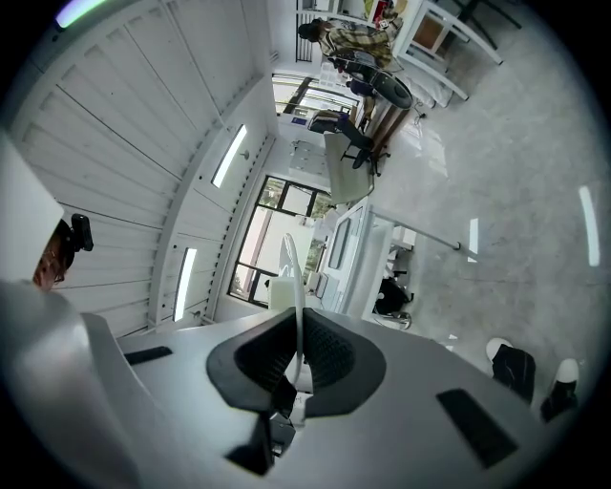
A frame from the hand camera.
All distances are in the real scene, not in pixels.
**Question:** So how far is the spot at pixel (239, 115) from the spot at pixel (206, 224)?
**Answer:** 2.27 meters

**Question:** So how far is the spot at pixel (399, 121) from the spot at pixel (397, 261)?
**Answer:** 2.36 meters

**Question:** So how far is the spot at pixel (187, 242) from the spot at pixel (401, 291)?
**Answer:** 3.17 meters

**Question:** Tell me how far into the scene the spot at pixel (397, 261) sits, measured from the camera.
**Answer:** 1.44 meters

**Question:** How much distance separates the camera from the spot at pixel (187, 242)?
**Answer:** 2.16 meters

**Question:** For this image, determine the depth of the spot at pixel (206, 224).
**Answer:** 2.58 meters

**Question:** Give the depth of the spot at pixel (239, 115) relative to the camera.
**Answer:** 2.12 meters

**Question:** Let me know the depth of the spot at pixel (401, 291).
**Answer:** 1.17 meters

